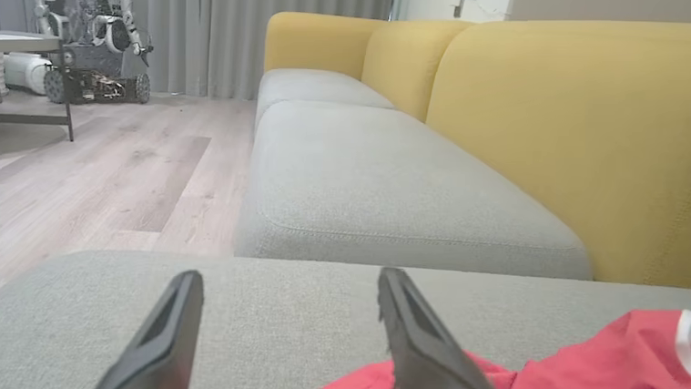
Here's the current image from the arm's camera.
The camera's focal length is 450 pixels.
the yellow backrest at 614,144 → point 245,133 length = 2.07 meters
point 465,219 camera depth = 0.73 meters
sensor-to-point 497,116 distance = 1.20 meters
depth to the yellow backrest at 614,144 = 0.81 meters
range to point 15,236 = 1.12 meters
